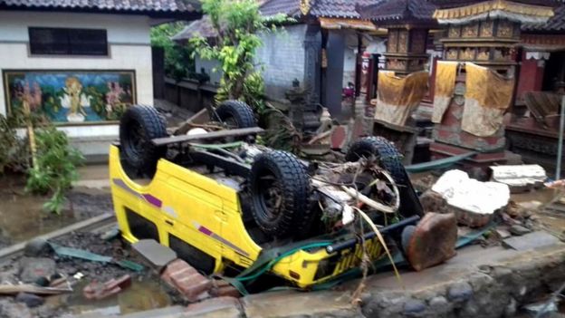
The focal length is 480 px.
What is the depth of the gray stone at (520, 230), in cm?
612.9
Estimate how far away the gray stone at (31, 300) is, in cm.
484.8
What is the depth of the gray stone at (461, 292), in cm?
469.5
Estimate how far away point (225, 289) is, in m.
4.547
